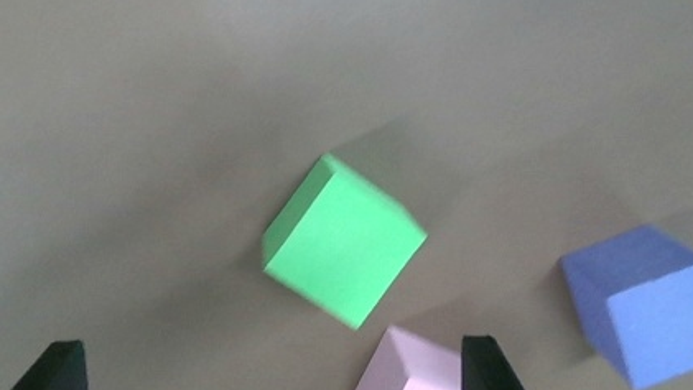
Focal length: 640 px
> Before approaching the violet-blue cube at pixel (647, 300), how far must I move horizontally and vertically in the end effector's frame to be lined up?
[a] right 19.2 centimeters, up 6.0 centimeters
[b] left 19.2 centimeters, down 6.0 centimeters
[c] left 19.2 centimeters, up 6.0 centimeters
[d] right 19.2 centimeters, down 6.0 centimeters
[d] right 19.2 centimeters, down 6.0 centimeters
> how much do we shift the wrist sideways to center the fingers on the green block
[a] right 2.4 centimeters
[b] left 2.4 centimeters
[a] right 2.4 centimeters
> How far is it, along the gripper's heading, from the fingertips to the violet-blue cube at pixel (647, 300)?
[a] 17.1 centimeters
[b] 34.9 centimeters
[a] 17.1 centimeters
